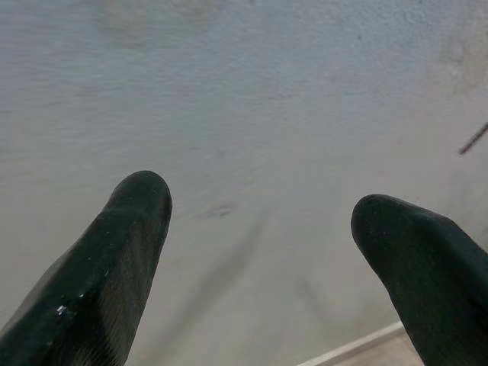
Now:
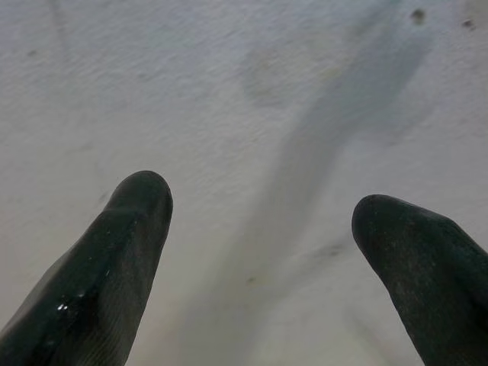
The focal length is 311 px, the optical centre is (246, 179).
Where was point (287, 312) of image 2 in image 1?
[186, 280]
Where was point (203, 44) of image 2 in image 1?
out of view
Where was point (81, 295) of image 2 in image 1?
on the gripper
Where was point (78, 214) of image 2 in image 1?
out of view
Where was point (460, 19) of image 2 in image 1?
out of view
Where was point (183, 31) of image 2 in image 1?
out of view
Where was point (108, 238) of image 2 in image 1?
on the gripper
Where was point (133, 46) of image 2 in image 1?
out of view
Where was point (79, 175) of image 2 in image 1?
out of view
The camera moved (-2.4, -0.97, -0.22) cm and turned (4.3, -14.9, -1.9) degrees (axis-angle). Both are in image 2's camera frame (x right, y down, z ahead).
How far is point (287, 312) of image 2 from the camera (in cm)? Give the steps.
Match in image 1: (186, 280)
Lens distortion: small
Corrected for the turn = (186, 280) rotated by (-4.3, 14.9, 1.9) degrees = (263, 304)
Shift in x = 263 - 287 = -24 px
Pixels from centre = 263 - 246 = 17 px
Depth = (focal length * move right - pixels from centre * move ahead) / shift = (311 * (-2.4) - 17 * (-0.22)) / (-24) = (-746.4 - (-3.74)) / (-24) = -742.66 / (-24) = 30.9 cm
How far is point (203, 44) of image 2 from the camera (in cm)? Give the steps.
Match in image 1: out of view, so can't triangulate
Estimated depth: about 16.3 cm
